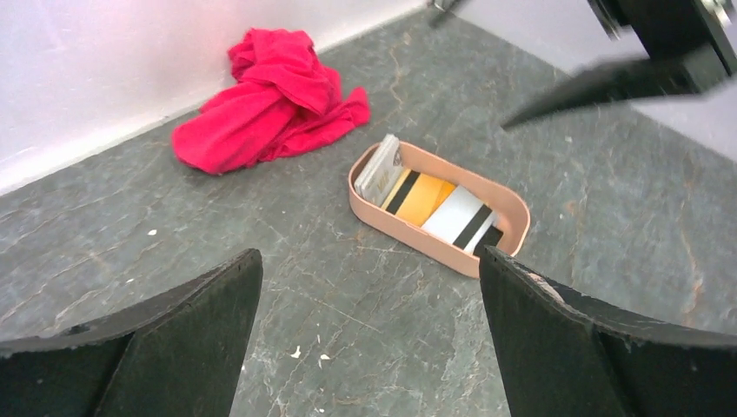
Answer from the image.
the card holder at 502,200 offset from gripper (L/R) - 144mm right
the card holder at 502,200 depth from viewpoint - 411mm
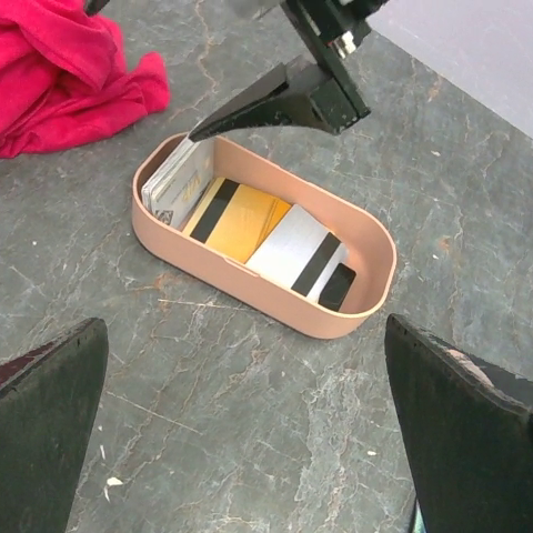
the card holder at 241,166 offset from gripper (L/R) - 4mm left
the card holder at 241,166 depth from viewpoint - 374mm
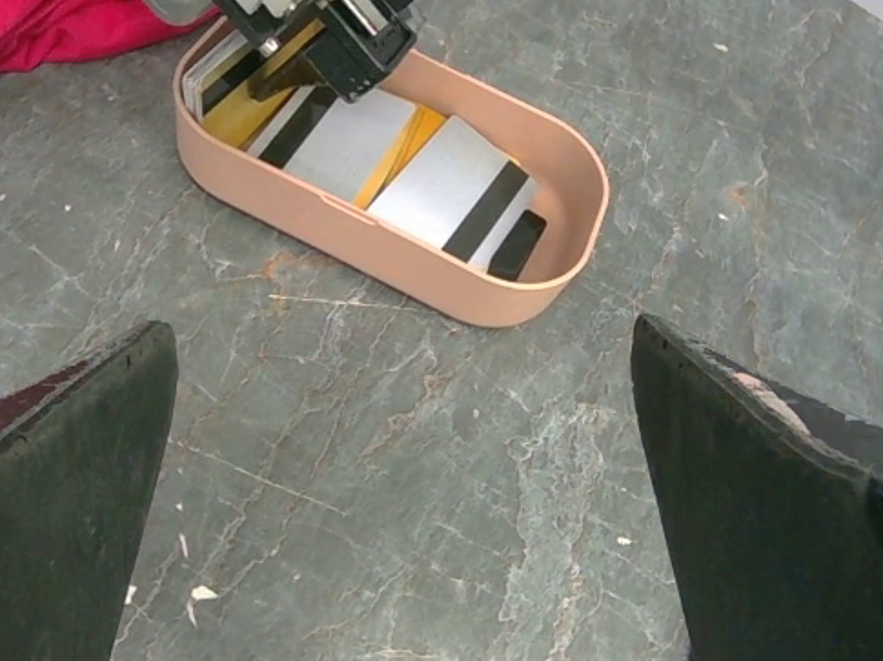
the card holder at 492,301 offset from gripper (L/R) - 35mm right
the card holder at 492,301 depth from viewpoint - 314mm
